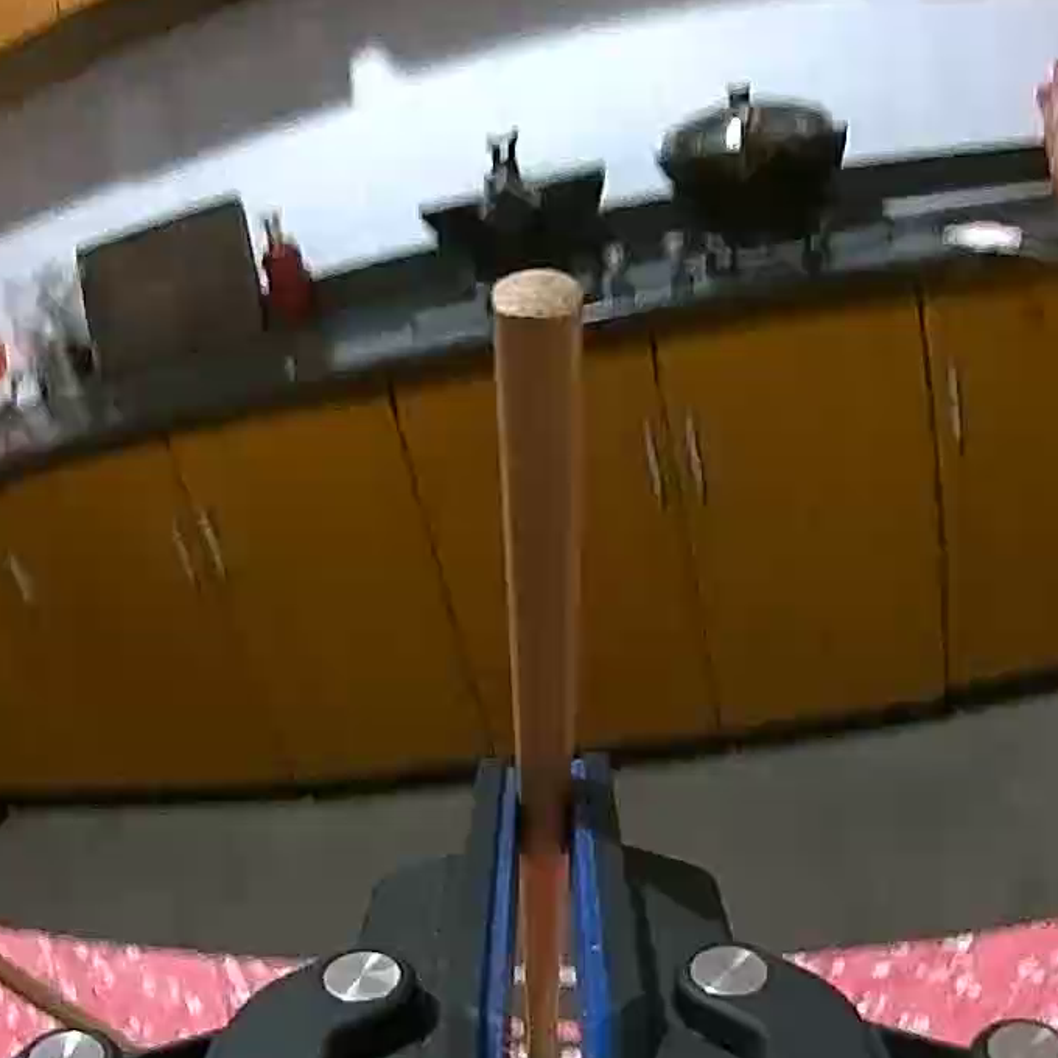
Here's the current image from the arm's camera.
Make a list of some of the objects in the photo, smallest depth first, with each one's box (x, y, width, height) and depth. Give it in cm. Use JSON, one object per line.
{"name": "black wok", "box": [660, 84, 186, 162], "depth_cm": 136.2}
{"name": "red bottle", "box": [263, 213, 51, 114], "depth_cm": 181.0}

